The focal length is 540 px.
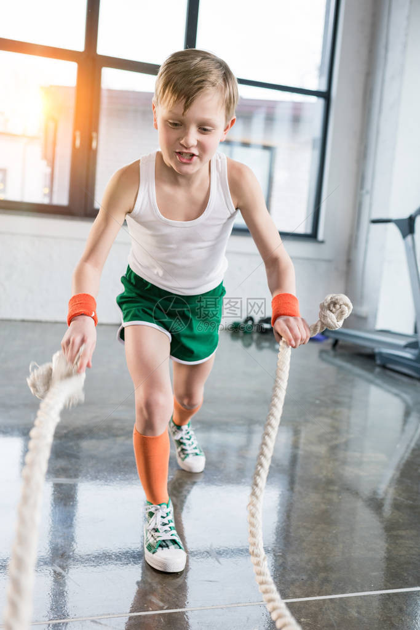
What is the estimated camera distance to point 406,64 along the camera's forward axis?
134 inches

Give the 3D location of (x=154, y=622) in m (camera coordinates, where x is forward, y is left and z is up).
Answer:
(0.78, 0.08, -0.45)

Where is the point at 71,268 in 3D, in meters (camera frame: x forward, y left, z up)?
(3.57, 0.92, 0.31)

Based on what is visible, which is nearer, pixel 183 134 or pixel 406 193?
pixel 183 134

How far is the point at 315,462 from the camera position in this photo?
1.46 m

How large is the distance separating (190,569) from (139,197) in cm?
69

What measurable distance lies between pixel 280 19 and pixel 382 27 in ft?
2.34

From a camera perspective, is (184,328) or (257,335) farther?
(257,335)

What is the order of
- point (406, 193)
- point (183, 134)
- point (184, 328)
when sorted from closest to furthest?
1. point (183, 134)
2. point (184, 328)
3. point (406, 193)

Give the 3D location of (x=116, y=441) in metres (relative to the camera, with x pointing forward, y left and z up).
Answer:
(1.52, 0.26, -0.36)

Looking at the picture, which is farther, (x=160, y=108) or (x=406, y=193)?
(x=406, y=193)

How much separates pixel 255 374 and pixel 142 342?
150 centimetres

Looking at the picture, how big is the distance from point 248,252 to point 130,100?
4.18 ft

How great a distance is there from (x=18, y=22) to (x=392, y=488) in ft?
11.2

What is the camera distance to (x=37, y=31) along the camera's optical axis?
3.36m

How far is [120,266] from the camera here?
12.0 feet

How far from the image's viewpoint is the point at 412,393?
7.66 ft

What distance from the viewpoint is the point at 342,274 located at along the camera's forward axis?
4.04 m

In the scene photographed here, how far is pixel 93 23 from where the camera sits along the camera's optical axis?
3396mm

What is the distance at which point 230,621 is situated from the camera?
31.5 inches

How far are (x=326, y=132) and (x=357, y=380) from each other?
2206mm

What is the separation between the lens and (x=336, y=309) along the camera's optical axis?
2.84 feet

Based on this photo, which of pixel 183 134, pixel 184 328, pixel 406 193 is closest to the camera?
pixel 183 134
